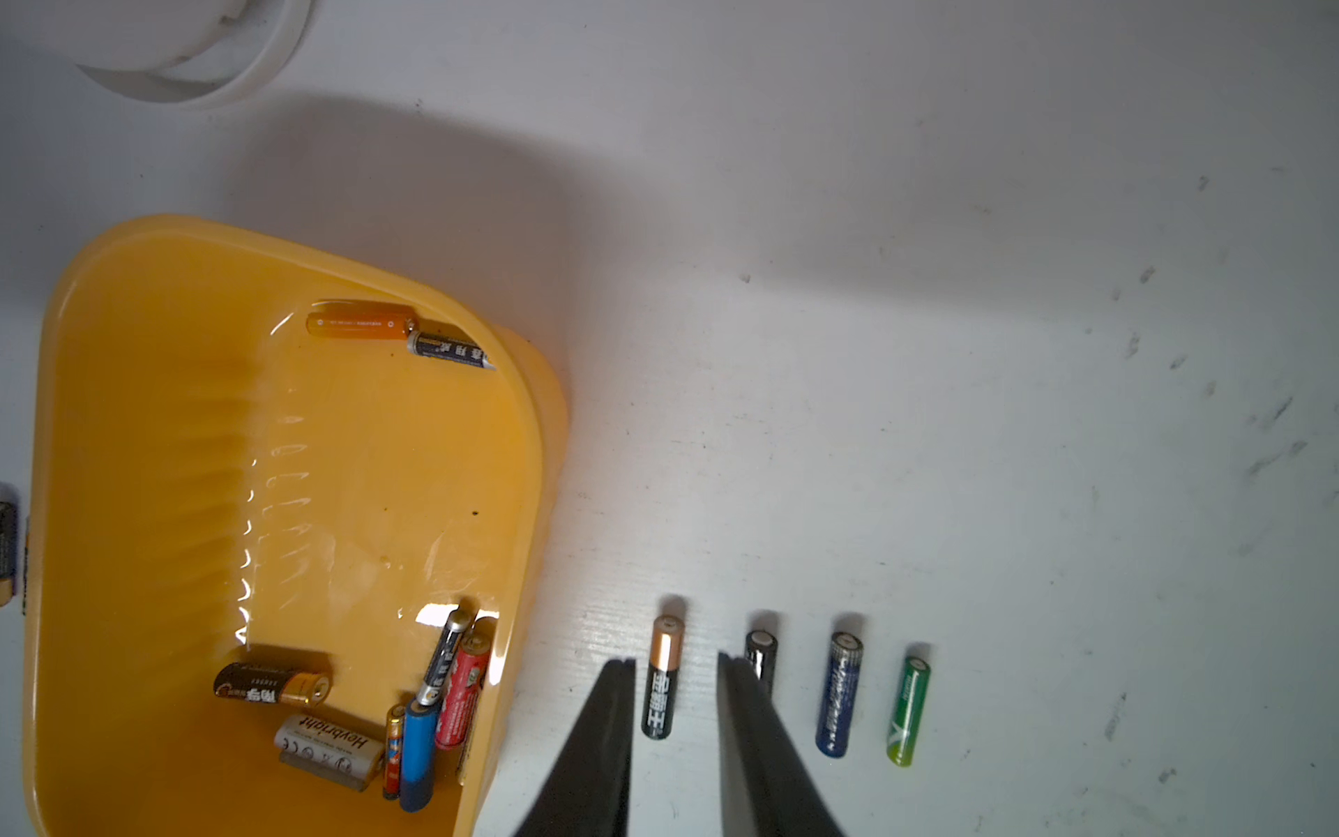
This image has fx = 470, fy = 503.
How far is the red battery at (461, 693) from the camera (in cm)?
20.1
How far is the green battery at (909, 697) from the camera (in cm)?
20.0
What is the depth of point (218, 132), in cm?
19.8
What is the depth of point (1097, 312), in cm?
18.1
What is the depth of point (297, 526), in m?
0.216
